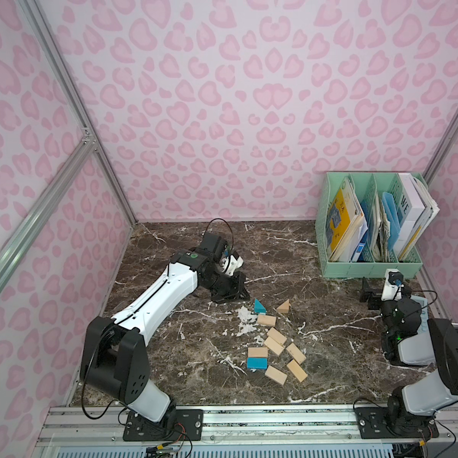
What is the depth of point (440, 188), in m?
1.06
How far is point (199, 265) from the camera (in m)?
0.60
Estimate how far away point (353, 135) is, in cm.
99.0
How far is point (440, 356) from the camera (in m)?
0.50
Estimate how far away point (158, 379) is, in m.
0.83
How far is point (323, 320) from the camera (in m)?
0.94
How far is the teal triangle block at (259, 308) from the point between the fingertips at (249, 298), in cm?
14.4
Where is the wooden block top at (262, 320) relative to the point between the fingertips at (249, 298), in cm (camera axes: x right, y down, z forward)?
4.2, 9.3, 11.3
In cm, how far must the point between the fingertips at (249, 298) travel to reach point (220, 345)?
19.7
